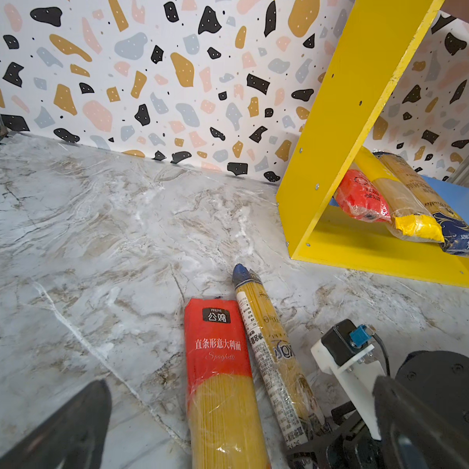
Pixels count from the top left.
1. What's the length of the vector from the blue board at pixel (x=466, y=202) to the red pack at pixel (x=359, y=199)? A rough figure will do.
416 millimeters
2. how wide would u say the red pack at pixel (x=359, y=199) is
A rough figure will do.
80 millimeters
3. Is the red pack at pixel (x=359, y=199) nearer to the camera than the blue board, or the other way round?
The red pack
